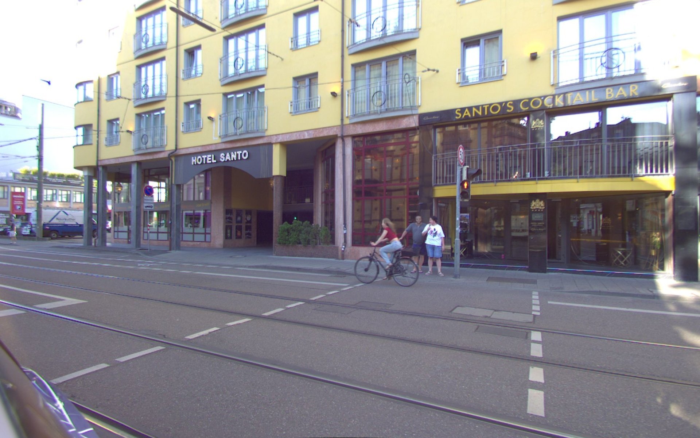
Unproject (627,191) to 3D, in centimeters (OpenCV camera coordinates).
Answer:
(858, -77, 1103)

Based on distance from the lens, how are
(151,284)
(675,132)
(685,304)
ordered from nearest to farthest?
(685,304)
(151,284)
(675,132)

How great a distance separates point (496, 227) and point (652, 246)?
13.2 meters

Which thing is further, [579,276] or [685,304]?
[579,276]

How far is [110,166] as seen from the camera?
75.1 ft

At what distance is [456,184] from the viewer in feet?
40.4

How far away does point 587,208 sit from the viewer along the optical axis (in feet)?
69.9

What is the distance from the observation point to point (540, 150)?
11012 mm

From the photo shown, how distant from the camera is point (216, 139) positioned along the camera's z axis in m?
17.8

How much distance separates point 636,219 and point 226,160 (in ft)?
64.3

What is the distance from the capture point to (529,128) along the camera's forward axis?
11642mm

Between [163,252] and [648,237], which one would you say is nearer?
[648,237]

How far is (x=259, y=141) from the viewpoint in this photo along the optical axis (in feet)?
54.3

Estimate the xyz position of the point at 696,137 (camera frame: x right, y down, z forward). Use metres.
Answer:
(9.05, -1.99, 9.34)

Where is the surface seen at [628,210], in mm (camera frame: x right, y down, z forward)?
(12481, -297, 16002)

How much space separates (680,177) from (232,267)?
14.1 metres

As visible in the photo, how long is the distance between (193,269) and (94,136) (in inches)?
634

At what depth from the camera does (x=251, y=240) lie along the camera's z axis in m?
23.6

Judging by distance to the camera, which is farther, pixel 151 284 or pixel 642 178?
pixel 642 178

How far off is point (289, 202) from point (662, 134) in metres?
18.8

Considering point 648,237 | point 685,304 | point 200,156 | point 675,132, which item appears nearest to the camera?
point 685,304

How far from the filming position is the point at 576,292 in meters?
8.62

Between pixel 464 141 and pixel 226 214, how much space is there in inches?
578
